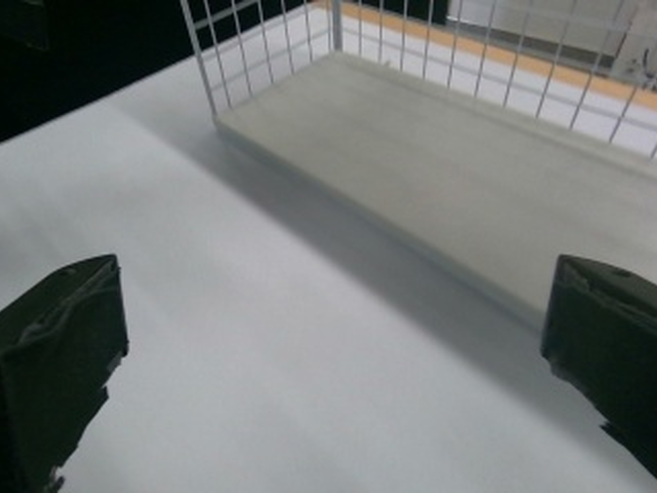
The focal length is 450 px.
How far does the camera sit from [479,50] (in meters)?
0.441

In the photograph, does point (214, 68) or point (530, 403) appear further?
point (214, 68)

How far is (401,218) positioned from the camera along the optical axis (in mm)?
278

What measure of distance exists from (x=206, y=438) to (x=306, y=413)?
0.050m

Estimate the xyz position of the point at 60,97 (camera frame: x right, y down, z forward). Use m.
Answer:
(-0.682, -0.380, 1.081)

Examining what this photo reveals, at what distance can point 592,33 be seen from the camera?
59.18 inches

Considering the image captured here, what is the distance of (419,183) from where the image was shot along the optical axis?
298 mm

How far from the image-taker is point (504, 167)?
0.995ft

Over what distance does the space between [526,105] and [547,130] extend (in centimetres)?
4.3

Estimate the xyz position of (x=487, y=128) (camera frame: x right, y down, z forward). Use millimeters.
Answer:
(115, -86, 333)

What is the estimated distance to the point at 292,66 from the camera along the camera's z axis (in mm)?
427

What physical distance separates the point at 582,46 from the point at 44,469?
1838mm

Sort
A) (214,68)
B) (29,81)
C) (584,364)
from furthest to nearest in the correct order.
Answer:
(29,81) > (214,68) > (584,364)

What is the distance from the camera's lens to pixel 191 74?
1.502ft

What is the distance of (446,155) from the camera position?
31.6 centimetres

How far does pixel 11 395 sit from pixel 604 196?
310 mm

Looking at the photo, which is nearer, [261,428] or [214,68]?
[261,428]
